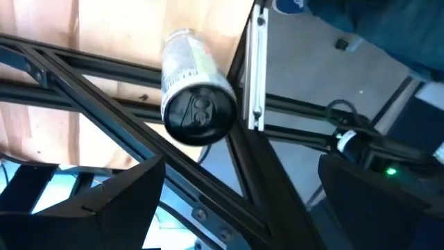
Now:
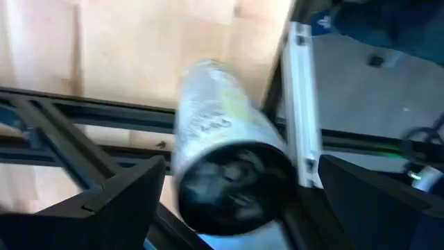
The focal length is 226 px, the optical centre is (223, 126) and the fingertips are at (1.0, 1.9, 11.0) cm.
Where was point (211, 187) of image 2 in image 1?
[185, 111]
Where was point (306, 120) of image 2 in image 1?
[258, 84]
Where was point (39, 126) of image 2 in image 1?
[48, 70]
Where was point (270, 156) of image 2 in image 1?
[223, 97]
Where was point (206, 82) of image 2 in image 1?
[185, 47]
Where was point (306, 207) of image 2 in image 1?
[249, 140]
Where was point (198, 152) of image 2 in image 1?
[179, 88]
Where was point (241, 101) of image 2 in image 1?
[210, 63]
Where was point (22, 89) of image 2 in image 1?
[22, 38]
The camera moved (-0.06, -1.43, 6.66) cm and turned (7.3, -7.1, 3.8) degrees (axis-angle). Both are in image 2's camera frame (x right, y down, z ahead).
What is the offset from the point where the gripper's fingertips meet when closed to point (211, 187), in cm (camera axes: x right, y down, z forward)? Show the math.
Same point in image 1: (185, 111)
Lens distortion: small
Without the rotation = (185, 111) rotated by (-7.3, 7.1, -3.8) degrees = (213, 141)
Parallax in y = 141 − 187 = -46 px
Pixels from centre = 141 − 126 = 15 px
Depth = (focal length × move down − pixels from centre × move ahead) / parallax = (226 × (-1.43) − 15 × 6.66) / (-46) = (-323.18 − 99.9) / (-46) = -423.08 / (-46) = 9.2 cm
Right of the camera = (x − centre x) × depth / focal length = (211 − 223) × 9.2 / 226 = -0.5 cm
Down from the camera = (y − centre y) × depth / focal length = (187 − 126) × 9.2 / 226 = 2.5 cm
From the fingertips = (right, down, depth) − fingertips = (-0.5, 2.5, 9.2) − (1.0, 1.9, 11.0) = (-1.5, 0.6, -1.8) cm
Would closing now pinch that exact spot? yes
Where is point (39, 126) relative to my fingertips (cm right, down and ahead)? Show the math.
Same point in image 1: (48, 70)
Lens distortion: small
Without the rotation = (48, 70) rotated by (-7.3, 7.1, -3.8) degrees = (90, 113)
Parallax in x = 90 − 39 = 51 px
Pixels from centre = 90 − 223 = -133 px
Depth = (focal length × move right − pixels from centre × move ahead) / parallax = (226 × (-0.06) − (-133) × 6.66) / 51 = (-13.56 − (-885.78)) / 51 = 872.22 / 51 = 17.1 cm
Right of the camera ≈ -14.2 cm
Down from the camera ≈ -0.1 cm
From the fingertips = (right, down, depth) − fingertips = (-14.2, -0.1, 17.1) − (1.0, 1.9, 11.0) = (-15.2, -2.0, 6.1) cm
Would closing now pinch that exact spot? no
